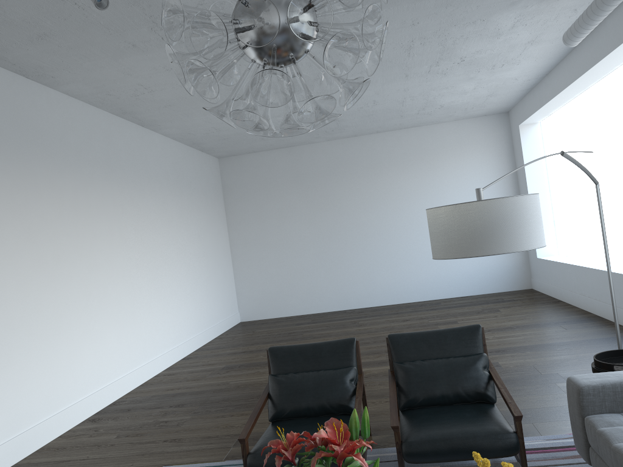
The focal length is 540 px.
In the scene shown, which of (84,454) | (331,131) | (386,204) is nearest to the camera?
(84,454)

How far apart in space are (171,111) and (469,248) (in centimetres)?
553

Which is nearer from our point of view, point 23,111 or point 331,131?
point 23,111

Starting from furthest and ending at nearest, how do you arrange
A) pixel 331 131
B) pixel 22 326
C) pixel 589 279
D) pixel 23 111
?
pixel 331 131 > pixel 589 279 > pixel 23 111 > pixel 22 326

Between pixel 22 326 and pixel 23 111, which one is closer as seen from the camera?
pixel 22 326

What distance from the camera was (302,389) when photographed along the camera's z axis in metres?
3.49

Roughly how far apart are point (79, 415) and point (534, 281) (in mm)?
7616

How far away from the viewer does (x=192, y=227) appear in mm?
8651

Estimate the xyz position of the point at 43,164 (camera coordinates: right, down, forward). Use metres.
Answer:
(-2.49, -0.64, 5.02)

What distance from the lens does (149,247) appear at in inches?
275

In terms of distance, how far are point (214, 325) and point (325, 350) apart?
5.66 meters

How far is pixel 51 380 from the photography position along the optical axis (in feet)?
15.5

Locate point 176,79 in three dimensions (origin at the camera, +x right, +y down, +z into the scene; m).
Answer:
(-1.39, -1.58, 5.56)

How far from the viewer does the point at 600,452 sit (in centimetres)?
240

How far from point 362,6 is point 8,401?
13.7 ft

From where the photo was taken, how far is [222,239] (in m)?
10.1

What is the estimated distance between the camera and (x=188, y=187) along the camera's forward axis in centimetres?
873

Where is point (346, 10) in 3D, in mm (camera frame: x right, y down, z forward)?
(90, -575, 1391)

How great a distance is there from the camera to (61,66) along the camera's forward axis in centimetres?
478

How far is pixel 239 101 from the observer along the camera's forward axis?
1.49 meters

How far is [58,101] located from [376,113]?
4689 mm

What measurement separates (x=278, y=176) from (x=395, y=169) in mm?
2225

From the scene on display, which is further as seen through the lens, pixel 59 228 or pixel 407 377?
pixel 59 228
